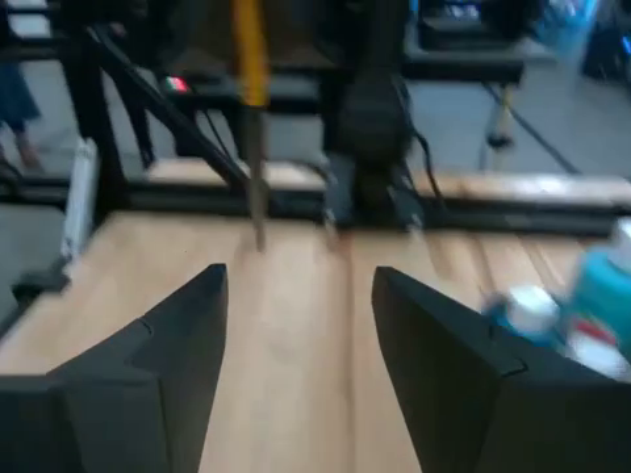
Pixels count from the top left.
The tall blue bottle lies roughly 244 millimeters from the fingertips.
